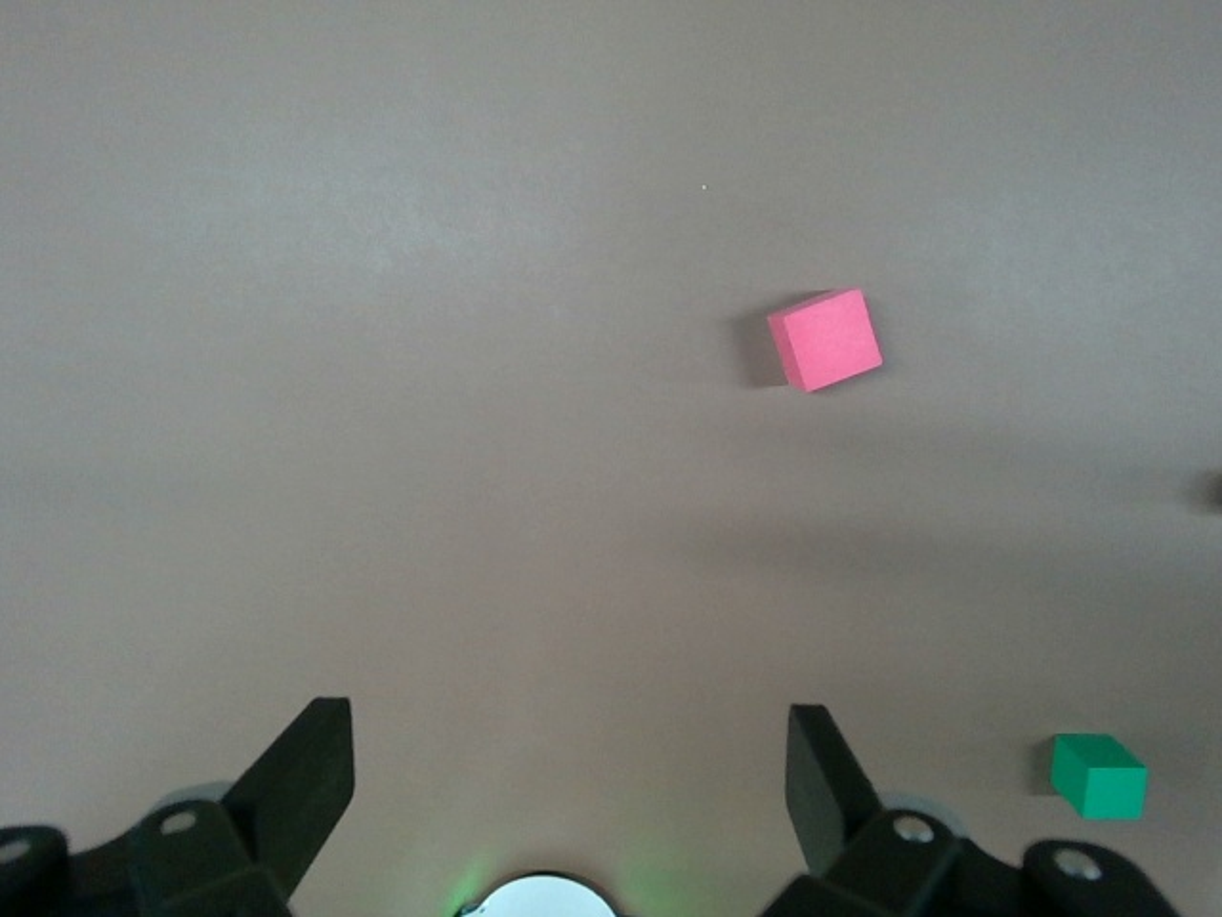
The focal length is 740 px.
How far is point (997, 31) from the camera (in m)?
0.55
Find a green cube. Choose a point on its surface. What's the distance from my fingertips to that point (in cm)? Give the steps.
Where the fingertips would meet: at (570, 746), depth ≈ 16.4 cm
Green cube: at (1096, 772), depth ≈ 62.4 cm
Forward = object depth - fingertip depth = 62.4 - 16.4 = 46.0 cm
Right of the fingertips ≈ 41.9 cm
Down from the fingertips ≈ 19.8 cm
Total distance = sqrt(forward^2 + right^2 + down^2) = sqrt(46.0^2 + 41.9^2 + 19.8^2) = 65.3 cm
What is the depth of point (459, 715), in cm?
67.4
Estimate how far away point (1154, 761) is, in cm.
67.1
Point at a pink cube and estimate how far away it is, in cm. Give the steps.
Location: (825, 339)
Opposite edges: (812, 299), (840, 381)
Span in the image = sqrt((840 - 812)^2 + (381 - 299)^2) = 87 px
True span ≈ 6.3 cm
Depth = focal length * true span / span in the image = 740 * 6.3 / 87 = 53.6 cm
